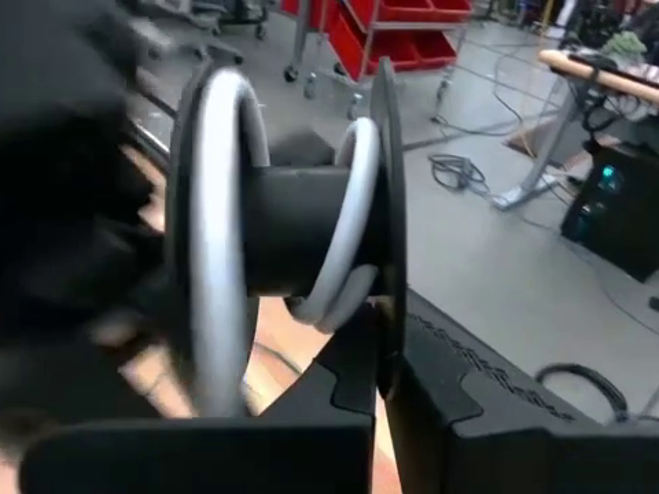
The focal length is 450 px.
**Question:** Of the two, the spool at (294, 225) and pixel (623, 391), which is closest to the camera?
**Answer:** the spool at (294, 225)

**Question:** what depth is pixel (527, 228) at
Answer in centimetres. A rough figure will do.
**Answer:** 222 cm

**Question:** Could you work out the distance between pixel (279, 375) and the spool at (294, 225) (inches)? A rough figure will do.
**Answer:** 12 in

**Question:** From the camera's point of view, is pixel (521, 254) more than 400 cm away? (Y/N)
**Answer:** N

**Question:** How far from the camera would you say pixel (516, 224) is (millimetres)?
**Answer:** 2244 mm

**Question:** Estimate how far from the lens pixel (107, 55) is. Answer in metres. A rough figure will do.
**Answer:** 0.10 m

